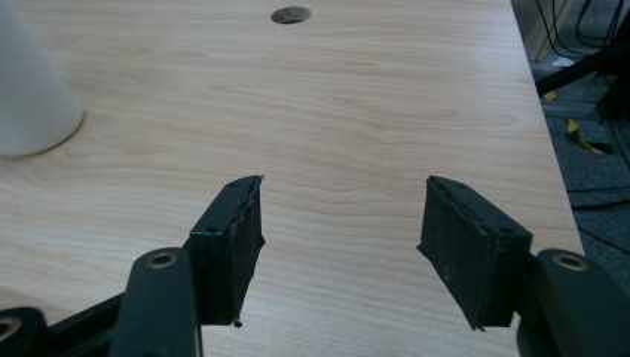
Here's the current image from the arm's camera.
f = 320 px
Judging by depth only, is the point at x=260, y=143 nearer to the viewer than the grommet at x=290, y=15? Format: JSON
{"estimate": true}
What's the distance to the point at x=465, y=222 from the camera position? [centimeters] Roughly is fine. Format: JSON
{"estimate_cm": 8}
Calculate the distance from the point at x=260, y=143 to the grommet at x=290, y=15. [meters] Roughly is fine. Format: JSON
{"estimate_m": 0.22}
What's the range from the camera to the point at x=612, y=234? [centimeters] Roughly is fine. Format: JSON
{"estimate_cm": 88}
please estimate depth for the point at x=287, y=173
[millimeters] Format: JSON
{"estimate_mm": 225}
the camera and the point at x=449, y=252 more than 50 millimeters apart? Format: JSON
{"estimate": true}
